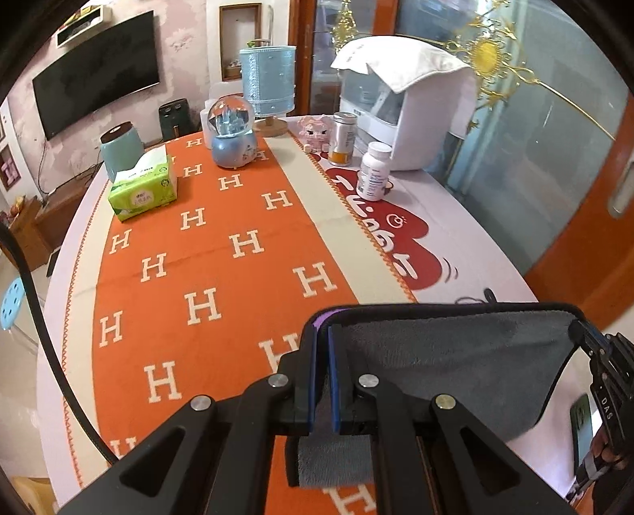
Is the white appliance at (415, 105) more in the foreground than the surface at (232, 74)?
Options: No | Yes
Yes
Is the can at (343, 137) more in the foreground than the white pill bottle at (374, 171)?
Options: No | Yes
No
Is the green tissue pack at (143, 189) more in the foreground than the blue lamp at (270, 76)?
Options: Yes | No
Yes
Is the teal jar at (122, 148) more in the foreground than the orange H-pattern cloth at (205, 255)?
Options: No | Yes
No
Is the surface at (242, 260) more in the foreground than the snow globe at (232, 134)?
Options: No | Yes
Yes
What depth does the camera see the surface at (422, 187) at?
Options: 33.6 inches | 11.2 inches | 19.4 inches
19.4 inches
